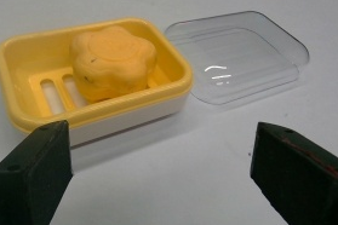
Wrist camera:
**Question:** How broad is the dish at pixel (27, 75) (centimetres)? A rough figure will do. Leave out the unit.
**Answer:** 13

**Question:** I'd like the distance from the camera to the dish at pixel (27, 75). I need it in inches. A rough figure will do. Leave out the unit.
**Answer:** 8

